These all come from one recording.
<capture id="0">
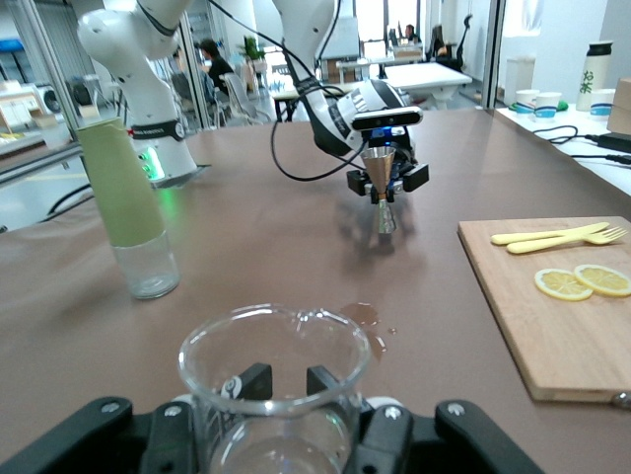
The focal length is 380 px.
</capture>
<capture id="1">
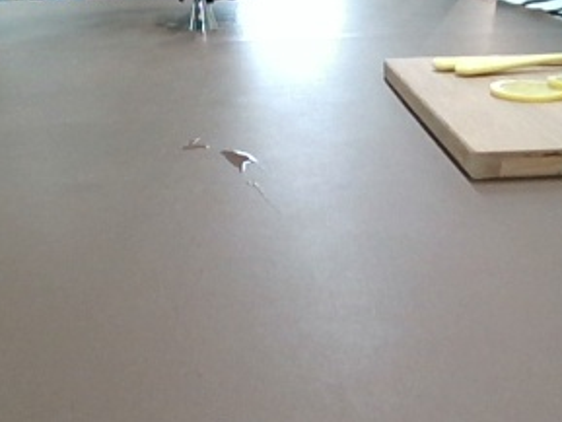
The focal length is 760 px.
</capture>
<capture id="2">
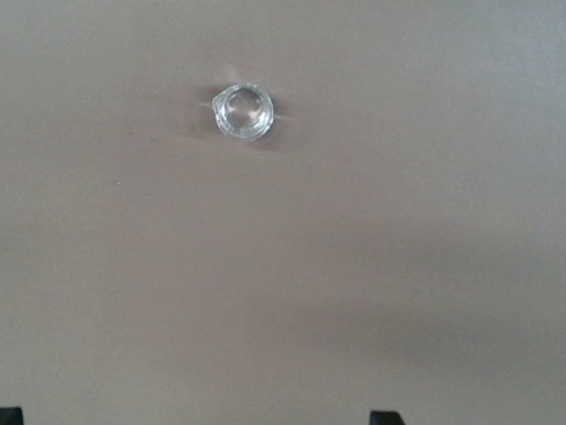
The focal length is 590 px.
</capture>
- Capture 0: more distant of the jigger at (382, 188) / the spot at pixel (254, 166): spot at pixel (254, 166)
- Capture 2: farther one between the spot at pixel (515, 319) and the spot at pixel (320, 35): spot at pixel (515, 319)
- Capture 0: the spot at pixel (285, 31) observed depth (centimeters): 70.3
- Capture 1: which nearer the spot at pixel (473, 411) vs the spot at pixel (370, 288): spot at pixel (473, 411)
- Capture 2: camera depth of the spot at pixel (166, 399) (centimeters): 61.4
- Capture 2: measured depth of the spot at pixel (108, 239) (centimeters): 56.6
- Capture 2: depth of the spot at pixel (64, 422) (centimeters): 61.2
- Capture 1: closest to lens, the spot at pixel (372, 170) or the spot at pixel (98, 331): spot at pixel (98, 331)
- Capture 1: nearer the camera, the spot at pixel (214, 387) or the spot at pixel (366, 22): spot at pixel (214, 387)
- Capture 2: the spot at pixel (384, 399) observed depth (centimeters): 63.3
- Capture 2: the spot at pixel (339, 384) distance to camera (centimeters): 62.4
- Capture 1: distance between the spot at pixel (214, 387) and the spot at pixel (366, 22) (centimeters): 96.7
